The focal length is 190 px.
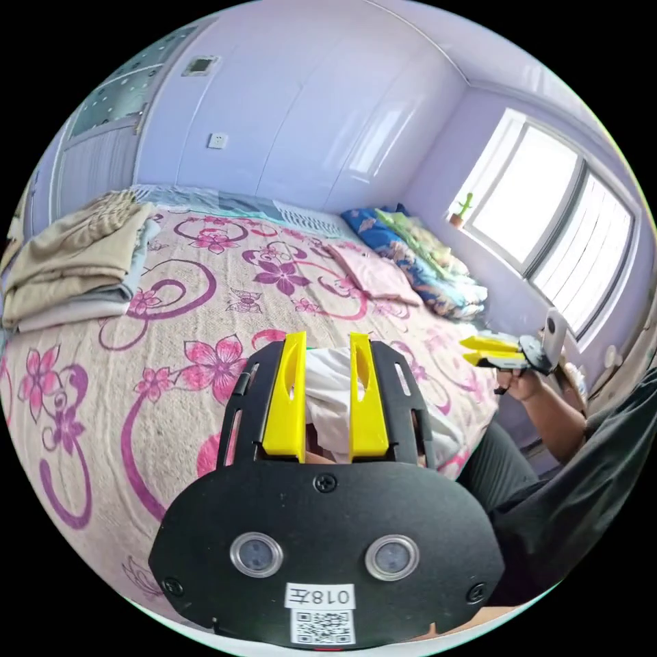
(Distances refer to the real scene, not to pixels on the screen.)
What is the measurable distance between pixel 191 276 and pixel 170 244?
20.5 cm

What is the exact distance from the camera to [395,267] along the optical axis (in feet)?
3.46

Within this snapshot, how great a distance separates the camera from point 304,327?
0.45 meters

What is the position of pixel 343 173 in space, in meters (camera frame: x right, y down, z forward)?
(0.117, -1.467, 1.380)

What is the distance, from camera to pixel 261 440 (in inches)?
2.47

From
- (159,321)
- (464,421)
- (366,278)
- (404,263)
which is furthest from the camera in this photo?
(404,263)

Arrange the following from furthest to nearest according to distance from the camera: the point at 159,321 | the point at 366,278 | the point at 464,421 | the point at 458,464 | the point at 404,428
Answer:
the point at 366,278 > the point at 464,421 > the point at 458,464 > the point at 159,321 > the point at 404,428

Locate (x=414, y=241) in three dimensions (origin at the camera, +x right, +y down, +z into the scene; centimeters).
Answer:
(61.4, -69.1, 124.1)

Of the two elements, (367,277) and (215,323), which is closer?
(215,323)

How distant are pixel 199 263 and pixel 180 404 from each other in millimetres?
409

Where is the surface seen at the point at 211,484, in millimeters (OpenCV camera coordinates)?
(-37, 47, 42)

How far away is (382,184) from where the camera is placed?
5.227ft

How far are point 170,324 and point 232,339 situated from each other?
0.13 meters

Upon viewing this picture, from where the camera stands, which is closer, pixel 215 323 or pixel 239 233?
pixel 215 323

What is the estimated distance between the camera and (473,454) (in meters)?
0.48

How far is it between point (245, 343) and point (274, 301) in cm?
16.0

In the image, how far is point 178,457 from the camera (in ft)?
0.55

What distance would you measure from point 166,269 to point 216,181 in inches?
48.63

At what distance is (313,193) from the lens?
1.43 meters

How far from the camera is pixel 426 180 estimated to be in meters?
1.52

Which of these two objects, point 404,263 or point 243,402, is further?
point 404,263

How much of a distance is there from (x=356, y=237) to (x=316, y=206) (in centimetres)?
52.5

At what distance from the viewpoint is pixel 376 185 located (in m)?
1.58
